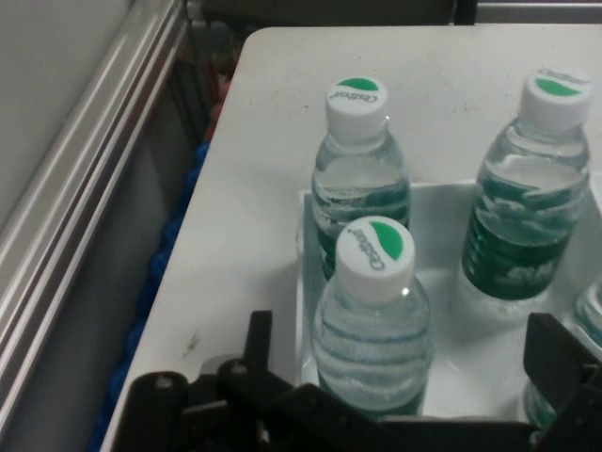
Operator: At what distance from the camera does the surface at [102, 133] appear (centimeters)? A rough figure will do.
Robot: The camera is 65 centimeters from the surface at [102, 133].
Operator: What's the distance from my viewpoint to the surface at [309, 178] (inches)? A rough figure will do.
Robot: Maybe 20 inches.
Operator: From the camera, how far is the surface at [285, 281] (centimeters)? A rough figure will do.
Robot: Looks like 45 centimeters.
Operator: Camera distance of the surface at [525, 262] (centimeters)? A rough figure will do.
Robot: Estimated at 34 centimeters.
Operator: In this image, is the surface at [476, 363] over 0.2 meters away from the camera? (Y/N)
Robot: Y.
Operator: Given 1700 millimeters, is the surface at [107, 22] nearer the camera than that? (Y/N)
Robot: Y.
